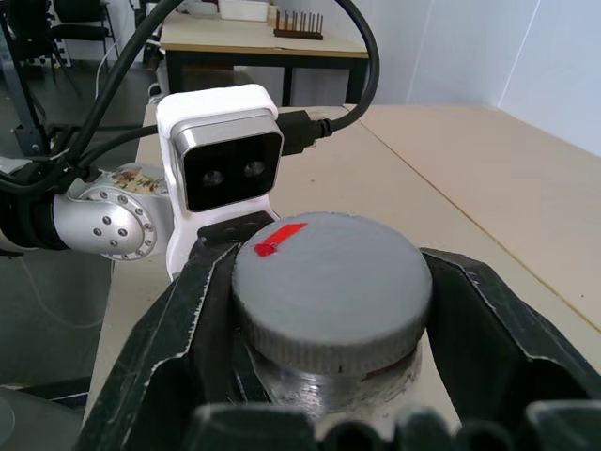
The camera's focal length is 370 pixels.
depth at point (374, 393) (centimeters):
8.4
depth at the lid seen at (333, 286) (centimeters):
8.3
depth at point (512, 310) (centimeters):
6.5
